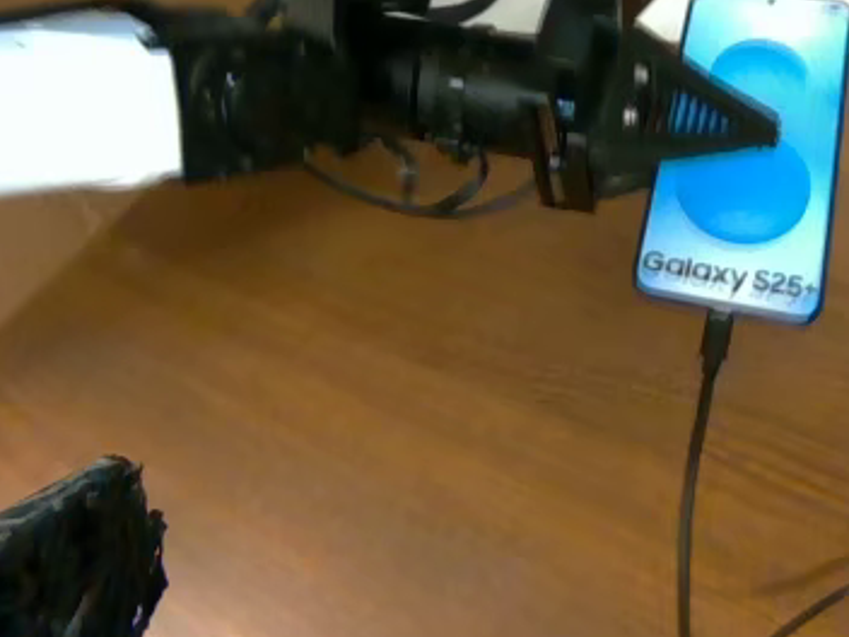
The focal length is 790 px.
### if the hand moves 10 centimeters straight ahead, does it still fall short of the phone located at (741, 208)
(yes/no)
Yes.

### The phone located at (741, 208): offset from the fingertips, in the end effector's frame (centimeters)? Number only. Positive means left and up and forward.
-8.7, -6.2, 22.9

